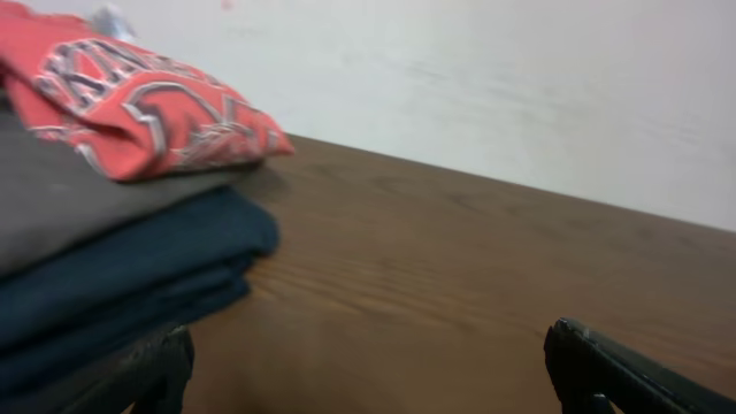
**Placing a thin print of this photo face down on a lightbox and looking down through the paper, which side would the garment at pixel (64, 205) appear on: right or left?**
Right.

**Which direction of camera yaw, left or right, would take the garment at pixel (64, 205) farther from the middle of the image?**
Right.

